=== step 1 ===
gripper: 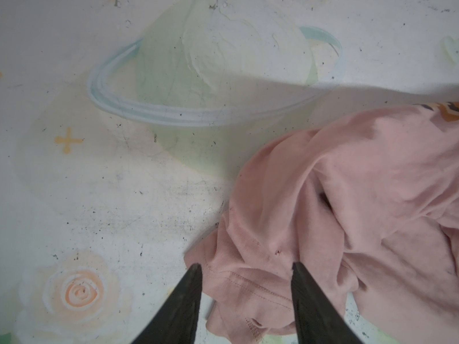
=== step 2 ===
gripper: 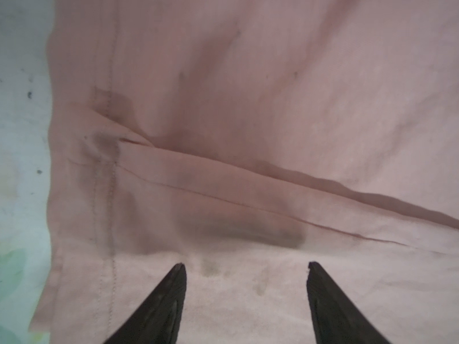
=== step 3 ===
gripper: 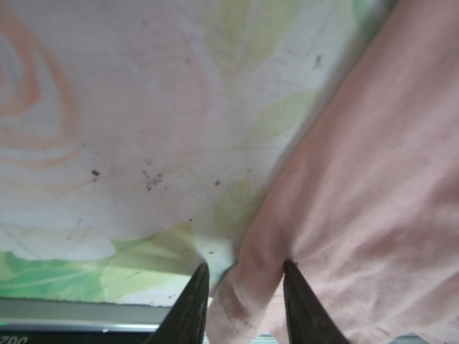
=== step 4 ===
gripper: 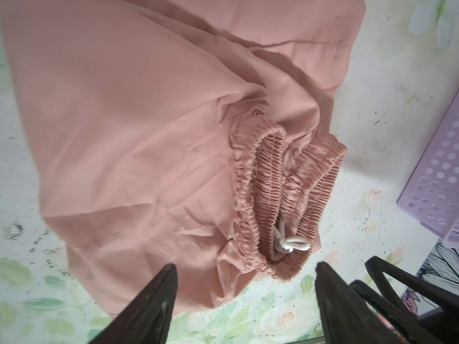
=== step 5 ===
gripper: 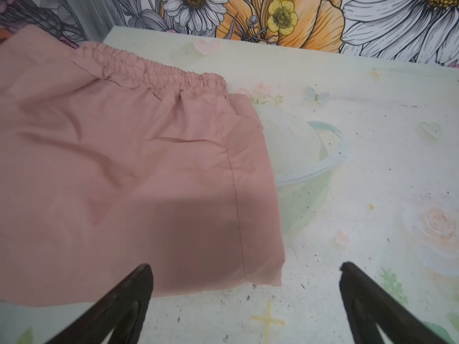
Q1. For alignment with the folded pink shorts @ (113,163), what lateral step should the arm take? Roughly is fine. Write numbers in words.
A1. One hundred twenty-six millimetres to the left

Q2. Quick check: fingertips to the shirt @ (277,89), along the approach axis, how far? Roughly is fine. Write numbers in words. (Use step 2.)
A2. Forty-six millimetres

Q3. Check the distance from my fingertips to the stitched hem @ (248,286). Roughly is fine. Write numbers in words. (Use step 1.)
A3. One hundred one millimetres

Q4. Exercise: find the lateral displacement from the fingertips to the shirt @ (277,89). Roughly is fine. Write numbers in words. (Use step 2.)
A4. Seventeen millimetres to the right

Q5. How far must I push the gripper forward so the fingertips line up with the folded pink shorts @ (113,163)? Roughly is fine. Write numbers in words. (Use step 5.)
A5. One hundred six millimetres

